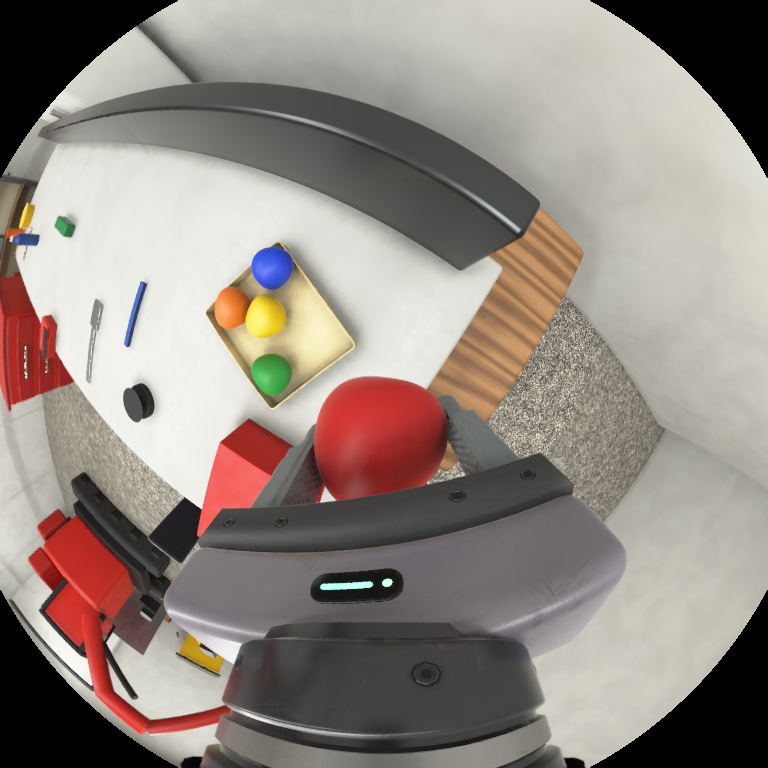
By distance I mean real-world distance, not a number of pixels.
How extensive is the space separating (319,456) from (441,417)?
0.219 ft

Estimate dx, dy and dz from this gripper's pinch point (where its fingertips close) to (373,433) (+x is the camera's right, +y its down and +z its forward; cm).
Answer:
(-0.5, -0.8, -7.1)

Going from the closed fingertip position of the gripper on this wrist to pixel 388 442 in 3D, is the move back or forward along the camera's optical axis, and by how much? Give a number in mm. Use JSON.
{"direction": "back", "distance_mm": 70}

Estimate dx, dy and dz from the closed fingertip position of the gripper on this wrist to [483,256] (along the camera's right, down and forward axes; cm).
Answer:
(15.0, -22.1, 16.0)

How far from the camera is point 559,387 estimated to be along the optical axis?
1.499 meters

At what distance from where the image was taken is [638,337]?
1016 millimetres

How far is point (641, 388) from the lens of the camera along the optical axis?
1.444 metres

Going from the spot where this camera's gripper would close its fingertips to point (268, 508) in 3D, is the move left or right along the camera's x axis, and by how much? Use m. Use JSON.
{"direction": "left", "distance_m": 0.037}

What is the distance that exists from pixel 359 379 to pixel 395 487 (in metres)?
0.060

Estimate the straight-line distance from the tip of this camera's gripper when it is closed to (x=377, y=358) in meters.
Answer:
0.336

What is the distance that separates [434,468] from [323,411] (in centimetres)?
6.7

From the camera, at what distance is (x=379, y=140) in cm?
20.3

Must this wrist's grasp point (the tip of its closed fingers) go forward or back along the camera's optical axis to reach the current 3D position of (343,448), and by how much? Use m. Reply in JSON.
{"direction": "back", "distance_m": 0.070}

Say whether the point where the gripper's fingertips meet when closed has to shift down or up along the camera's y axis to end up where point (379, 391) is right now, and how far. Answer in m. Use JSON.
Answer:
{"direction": "up", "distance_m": 0.026}

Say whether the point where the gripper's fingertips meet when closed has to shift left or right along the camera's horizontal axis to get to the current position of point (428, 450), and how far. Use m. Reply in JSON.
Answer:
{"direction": "right", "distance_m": 0.022}

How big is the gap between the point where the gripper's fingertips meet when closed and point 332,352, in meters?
0.347

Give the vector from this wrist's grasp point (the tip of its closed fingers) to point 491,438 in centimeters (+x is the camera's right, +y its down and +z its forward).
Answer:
(4.7, -0.5, -7.7)

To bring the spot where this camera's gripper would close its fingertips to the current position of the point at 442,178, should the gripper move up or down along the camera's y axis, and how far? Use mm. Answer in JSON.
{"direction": "up", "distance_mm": 250}

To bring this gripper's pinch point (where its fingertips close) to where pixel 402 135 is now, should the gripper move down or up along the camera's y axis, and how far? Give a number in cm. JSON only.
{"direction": "up", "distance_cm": 30.8}

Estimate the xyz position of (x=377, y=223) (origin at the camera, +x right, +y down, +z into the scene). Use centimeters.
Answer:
(-1.3, -31.2, 44.5)
